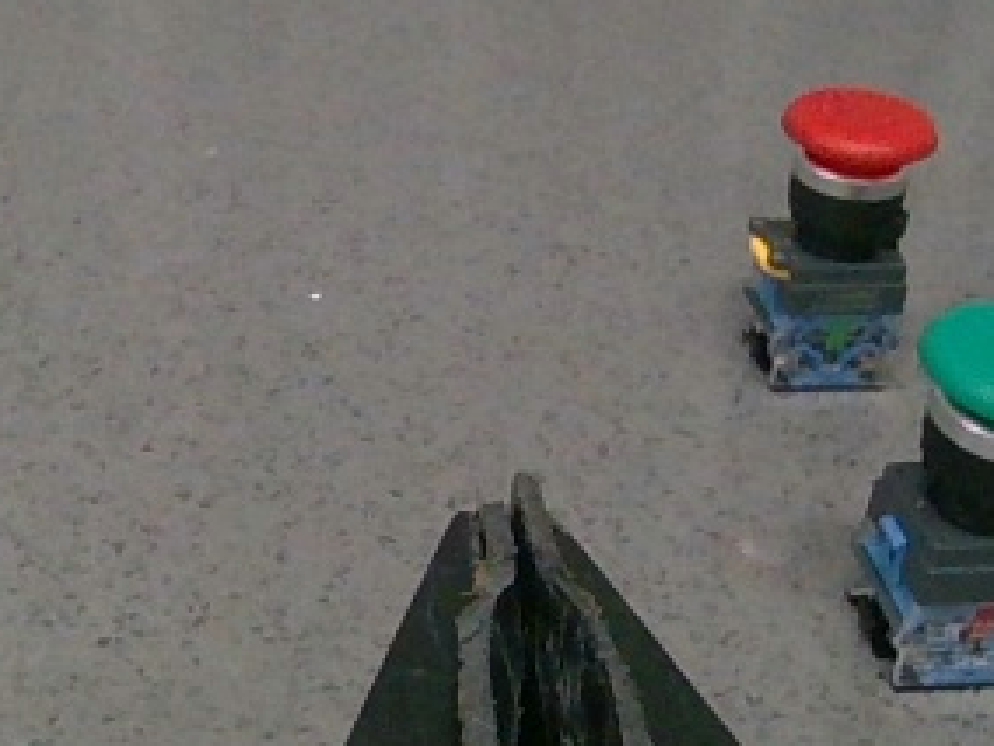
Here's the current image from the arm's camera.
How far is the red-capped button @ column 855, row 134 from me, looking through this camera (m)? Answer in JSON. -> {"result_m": 0.350}
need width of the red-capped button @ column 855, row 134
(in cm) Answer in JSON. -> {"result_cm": 3.7}
